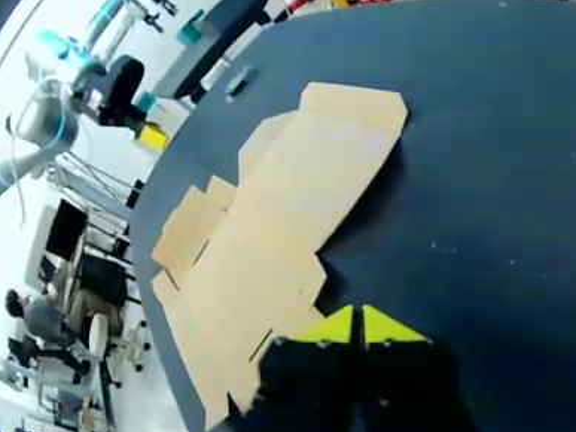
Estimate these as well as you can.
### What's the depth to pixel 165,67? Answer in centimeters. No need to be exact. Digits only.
276

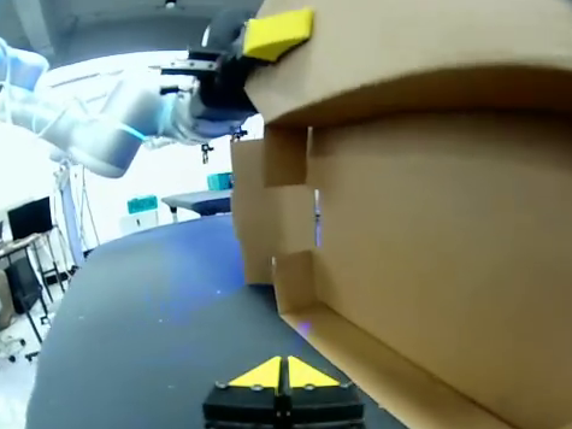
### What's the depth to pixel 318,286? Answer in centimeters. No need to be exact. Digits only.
19

